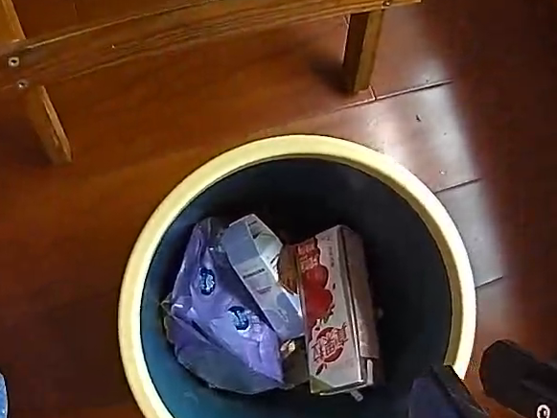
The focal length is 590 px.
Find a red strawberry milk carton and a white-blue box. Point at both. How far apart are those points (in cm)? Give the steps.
Red strawberry milk carton: at (334, 308), depth ~ 51.5 cm
White-blue box: at (260, 279), depth ~ 53.4 cm
Gap across the image ~ 7.0 cm
Depth gap = 53.4 - 51.5 = 1.9 cm
Distance = sqrt(gap across the image**2 + depth gap**2) = sqrt(7.0**2 + 1.9**2) = 7.3 cm
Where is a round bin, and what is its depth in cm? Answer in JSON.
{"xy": [137, 360], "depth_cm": 38.9}
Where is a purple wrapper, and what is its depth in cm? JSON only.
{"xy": [217, 322], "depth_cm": 52.0}
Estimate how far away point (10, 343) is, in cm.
69.0
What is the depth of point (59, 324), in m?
0.693
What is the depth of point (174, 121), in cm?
70.9
